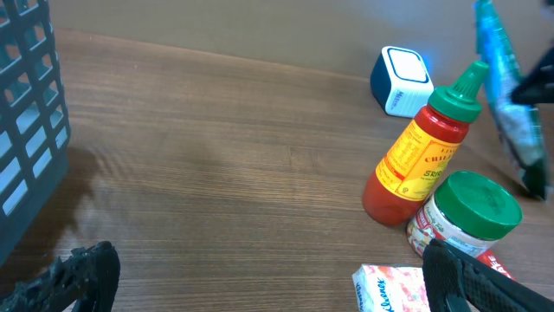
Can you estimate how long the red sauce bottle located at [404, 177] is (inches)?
7.1 in

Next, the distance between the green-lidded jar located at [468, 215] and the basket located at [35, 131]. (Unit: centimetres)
36.0 cm

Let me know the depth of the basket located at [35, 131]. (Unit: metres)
0.215 m

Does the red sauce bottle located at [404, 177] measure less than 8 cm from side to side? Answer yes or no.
yes

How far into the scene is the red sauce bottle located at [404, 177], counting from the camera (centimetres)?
27.4 cm

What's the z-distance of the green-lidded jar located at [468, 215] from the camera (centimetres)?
24.1 cm

